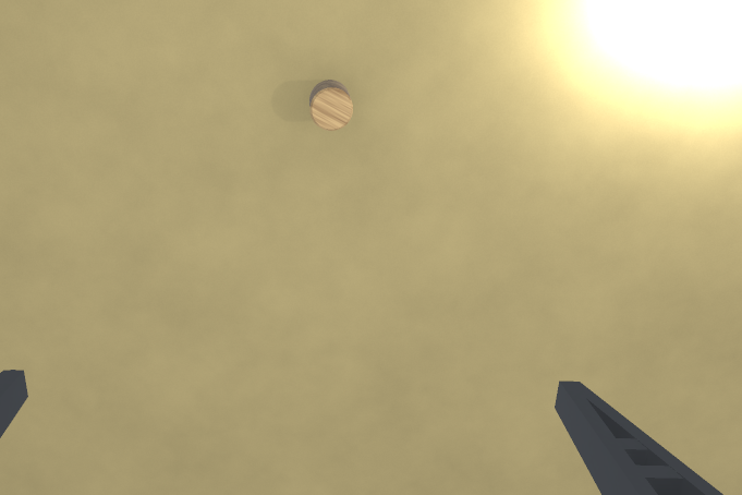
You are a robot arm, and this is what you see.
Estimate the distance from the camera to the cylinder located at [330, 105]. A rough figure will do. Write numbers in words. Thirty-four centimetres
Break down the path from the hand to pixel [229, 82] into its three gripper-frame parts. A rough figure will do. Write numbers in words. Left five centimetres, up three centimetres and forward twenty-seven centimetres
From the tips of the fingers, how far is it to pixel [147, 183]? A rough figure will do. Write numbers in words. Twenty-nine centimetres
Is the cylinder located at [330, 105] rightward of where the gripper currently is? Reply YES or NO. YES
